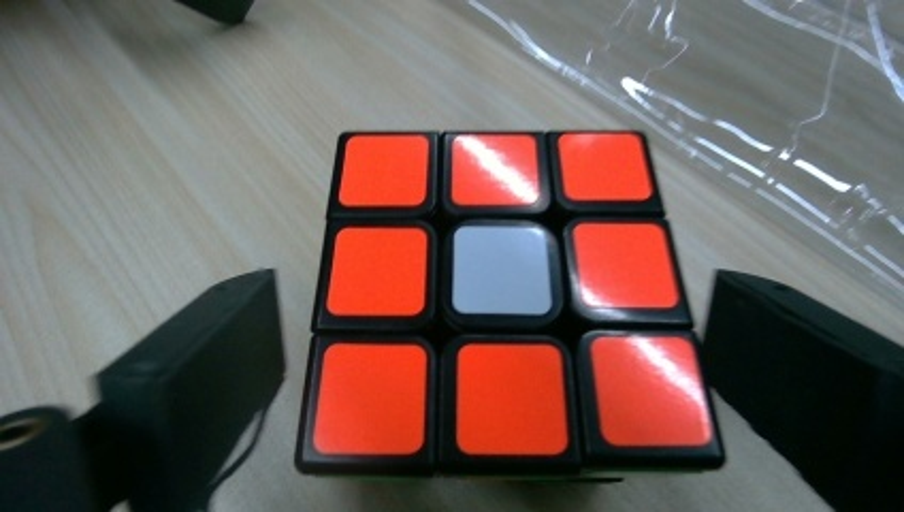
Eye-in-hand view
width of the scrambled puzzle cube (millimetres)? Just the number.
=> 51
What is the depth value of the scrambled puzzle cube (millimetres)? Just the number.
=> 63
